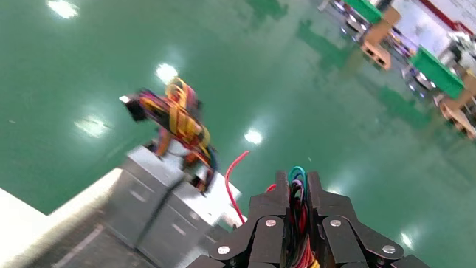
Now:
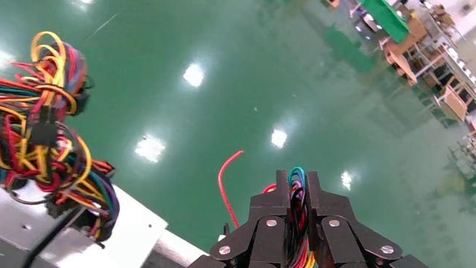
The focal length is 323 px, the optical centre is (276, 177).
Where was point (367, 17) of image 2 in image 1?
[420, 76]
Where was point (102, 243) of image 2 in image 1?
[205, 194]
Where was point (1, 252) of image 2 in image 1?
[153, 189]
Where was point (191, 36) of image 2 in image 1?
[256, 100]
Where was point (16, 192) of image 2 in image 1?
[162, 158]
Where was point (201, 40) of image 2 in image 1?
[264, 103]
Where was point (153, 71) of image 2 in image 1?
[224, 128]
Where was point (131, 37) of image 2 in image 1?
[208, 102]
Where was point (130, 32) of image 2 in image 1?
[207, 99]
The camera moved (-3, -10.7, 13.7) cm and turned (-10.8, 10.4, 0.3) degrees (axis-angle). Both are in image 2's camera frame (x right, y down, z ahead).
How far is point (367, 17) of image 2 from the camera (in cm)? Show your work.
Match in image 1: (420, 76)
Lens distortion: small
With the camera's turn undone = (420, 76) rotated by (10.8, -10.4, -0.3) degrees = (362, 12)
Shift in x = 362 - 367 = -5 px, too small to triangulate
Estimated depth ≈ 483.9 cm
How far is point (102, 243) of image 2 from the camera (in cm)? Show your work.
Match in image 1: (205, 194)
Lens distortion: small
With the camera's turn undone = (205, 194) rotated by (10.8, -10.4, -0.3) degrees = (139, 132)
Shift in y = 132 - 243 = -111 px
Pixels from centre = 132 - 177 = -45 px
Depth = (focal length * move down - pixels from centre * move ahead) / shift = (323 * (-10.7) - (-45) * 13.7) / (-111) = (-3456.1 - (-616.5)) / (-111) = -2839.6 / (-111) = 25.6 cm
